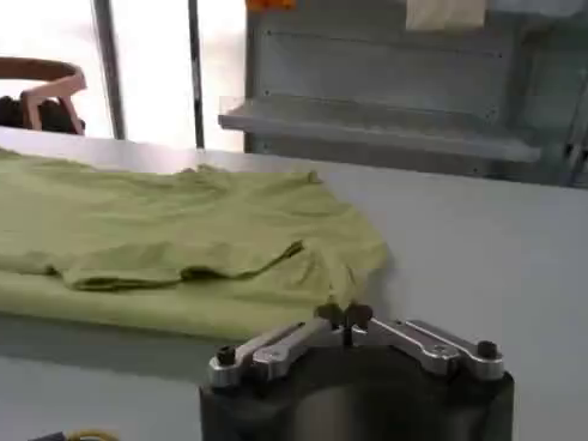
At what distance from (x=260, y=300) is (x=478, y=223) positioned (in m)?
0.274

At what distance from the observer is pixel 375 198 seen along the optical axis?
1.581 feet

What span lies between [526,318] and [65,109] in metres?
1.764

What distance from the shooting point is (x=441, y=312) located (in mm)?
285

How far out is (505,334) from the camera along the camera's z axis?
26.3 centimetres

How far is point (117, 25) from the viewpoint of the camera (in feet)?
5.708

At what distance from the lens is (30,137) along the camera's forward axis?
639 millimetres

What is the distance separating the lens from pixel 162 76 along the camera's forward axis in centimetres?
177.7

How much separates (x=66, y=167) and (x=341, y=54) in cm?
109.4

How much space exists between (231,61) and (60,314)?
156.4 cm

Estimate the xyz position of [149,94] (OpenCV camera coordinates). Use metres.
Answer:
(-0.633, -0.556, 1.828)

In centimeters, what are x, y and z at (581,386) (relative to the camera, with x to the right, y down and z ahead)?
(17.5, 10.1, 22.1)

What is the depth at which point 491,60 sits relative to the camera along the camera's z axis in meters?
1.278

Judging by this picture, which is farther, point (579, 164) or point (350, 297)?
point (579, 164)

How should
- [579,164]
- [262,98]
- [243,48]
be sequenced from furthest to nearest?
1. [243,48]
2. [262,98]
3. [579,164]

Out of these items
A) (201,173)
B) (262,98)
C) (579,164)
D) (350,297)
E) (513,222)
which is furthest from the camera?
(262,98)

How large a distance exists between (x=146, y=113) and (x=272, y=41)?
0.761m

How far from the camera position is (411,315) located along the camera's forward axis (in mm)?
280

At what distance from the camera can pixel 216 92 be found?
1.734 meters

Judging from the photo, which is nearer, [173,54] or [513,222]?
[513,222]

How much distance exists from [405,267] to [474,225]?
0.448 feet

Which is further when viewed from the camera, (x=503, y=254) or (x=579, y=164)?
(x=579, y=164)

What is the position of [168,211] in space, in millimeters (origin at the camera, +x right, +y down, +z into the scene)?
(-128, -9, 422)
